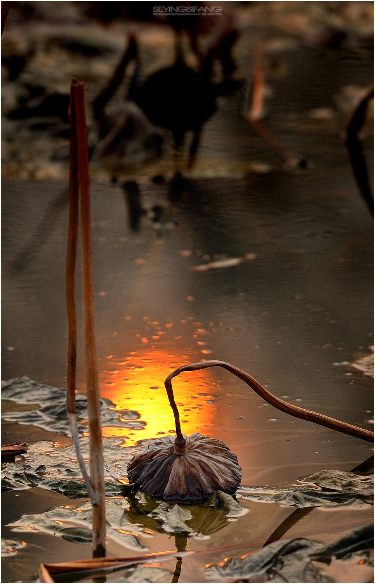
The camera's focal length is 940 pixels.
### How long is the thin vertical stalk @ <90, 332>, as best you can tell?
37.0 cm.

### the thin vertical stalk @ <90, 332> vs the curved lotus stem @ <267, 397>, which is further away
The curved lotus stem.

